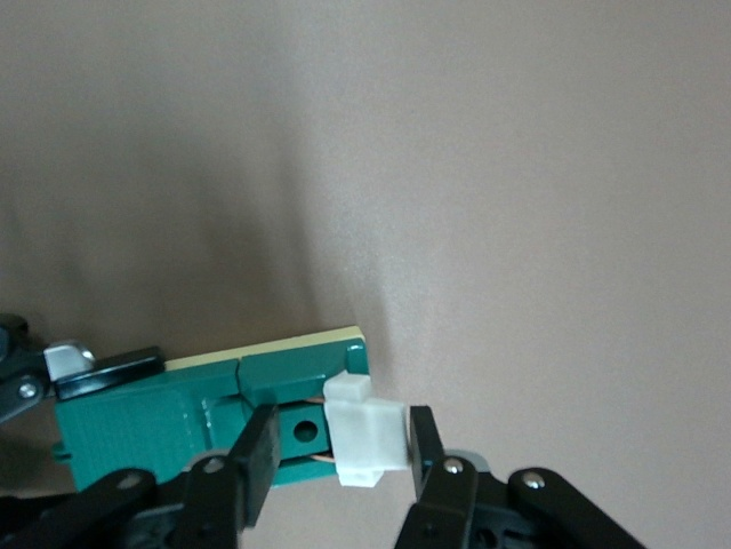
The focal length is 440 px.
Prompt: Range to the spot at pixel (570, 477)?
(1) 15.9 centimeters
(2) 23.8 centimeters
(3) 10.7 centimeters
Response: 2

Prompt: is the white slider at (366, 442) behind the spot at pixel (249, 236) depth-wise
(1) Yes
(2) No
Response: 2

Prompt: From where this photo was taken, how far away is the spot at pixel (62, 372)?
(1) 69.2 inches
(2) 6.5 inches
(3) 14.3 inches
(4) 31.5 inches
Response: 2

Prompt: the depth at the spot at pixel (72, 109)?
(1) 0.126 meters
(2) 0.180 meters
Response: 2

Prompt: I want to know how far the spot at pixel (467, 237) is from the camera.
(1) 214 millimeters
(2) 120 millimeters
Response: 1

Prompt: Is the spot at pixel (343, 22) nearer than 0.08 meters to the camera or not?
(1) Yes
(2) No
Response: 2

